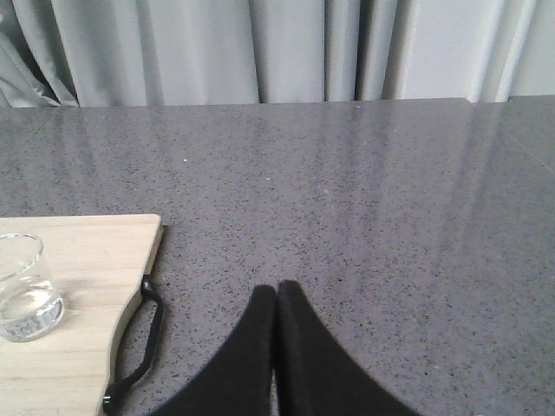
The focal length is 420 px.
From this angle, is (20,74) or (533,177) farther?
(20,74)

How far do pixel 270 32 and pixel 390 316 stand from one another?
0.493m

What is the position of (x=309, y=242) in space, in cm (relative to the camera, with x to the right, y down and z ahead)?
(2.8, 4.2, 41.2)

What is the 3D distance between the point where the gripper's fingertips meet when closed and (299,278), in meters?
0.257

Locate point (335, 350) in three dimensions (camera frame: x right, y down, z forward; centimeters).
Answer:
(1.0, 2.9, 8.0)

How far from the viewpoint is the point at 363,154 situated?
22.10 inches

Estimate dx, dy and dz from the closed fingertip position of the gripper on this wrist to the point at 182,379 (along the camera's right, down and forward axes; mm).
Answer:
(-68, 91, 174)

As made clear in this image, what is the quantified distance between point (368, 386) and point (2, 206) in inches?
19.93

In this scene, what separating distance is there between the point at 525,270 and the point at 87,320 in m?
0.364

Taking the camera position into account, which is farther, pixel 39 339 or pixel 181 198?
pixel 181 198

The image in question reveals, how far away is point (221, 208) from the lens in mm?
460

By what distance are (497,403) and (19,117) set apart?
0.715m

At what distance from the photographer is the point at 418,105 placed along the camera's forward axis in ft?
2.295

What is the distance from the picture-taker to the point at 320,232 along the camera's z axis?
424mm

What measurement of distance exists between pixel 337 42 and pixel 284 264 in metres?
0.423

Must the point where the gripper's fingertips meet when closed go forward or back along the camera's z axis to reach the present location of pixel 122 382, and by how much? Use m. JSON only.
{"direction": "forward", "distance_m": 0.159}

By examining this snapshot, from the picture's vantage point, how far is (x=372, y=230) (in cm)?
42.7

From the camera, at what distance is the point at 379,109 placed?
0.686 m

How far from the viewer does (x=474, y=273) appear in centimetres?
37.6

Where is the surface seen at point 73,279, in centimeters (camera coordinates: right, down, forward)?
(-16.8, 6.5, 34.6)

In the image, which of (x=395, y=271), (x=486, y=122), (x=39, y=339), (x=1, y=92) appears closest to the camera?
(x=39, y=339)

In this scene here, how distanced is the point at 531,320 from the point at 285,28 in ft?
1.701

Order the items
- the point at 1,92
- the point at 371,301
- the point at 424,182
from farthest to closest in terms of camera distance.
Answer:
the point at 1,92, the point at 424,182, the point at 371,301

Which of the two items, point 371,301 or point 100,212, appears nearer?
point 371,301

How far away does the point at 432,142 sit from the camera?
0.589 meters

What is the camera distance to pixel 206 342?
1.035 feet

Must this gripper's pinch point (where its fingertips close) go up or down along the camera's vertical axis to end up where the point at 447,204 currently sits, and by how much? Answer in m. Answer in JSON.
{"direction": "up", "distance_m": 0.025}
